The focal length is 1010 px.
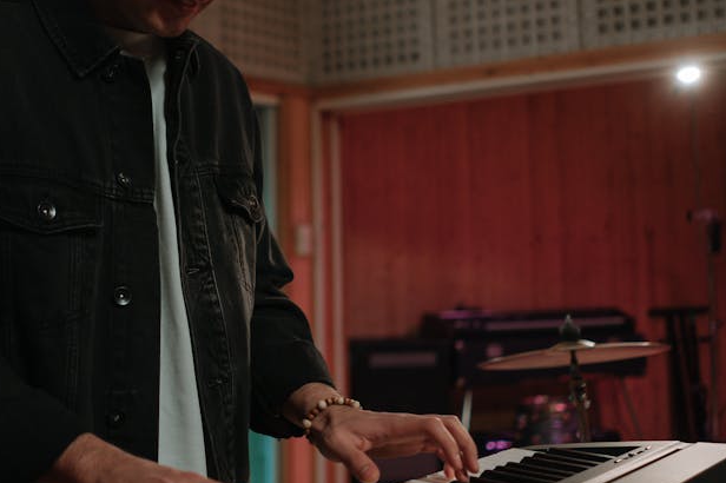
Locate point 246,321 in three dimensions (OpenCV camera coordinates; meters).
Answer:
(-0.16, 0.11, 1.36)

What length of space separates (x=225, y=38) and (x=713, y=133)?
12.3ft

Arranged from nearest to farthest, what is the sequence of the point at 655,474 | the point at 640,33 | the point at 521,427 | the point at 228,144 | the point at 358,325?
the point at 655,474, the point at 228,144, the point at 640,33, the point at 521,427, the point at 358,325

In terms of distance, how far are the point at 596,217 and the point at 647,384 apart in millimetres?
1192

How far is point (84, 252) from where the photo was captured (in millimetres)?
1168

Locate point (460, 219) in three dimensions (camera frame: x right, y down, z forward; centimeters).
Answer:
(69, -16, 741)

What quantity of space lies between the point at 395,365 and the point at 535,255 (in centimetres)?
207

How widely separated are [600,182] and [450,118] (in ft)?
3.72

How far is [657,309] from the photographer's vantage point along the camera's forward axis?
693 centimetres

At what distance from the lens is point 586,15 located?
4246 millimetres

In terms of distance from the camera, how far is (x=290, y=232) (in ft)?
15.5

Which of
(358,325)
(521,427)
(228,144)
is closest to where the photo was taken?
(228,144)

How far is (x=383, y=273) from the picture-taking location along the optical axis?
7214 millimetres

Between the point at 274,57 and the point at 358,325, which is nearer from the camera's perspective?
the point at 274,57

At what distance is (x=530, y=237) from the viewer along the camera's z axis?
24.4 feet

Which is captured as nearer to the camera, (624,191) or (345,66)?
(345,66)

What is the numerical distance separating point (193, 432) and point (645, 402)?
6275 millimetres

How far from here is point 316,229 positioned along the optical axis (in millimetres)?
4853

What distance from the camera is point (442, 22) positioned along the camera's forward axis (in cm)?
453

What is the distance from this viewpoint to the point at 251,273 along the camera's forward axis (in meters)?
1.44

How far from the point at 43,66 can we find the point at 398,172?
6.24m

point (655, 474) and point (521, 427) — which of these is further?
point (521, 427)

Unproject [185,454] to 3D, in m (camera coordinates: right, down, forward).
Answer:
(-0.22, 0.27, 1.25)
